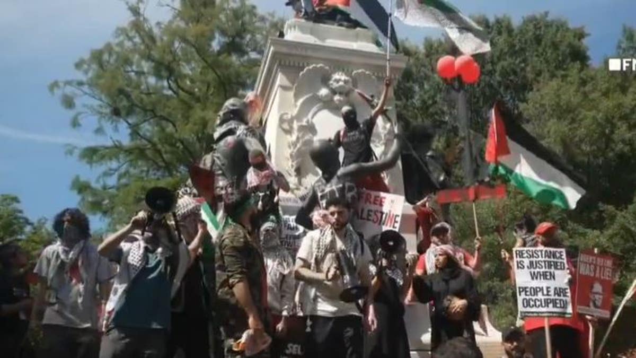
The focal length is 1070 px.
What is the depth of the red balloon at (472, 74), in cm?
1610.9
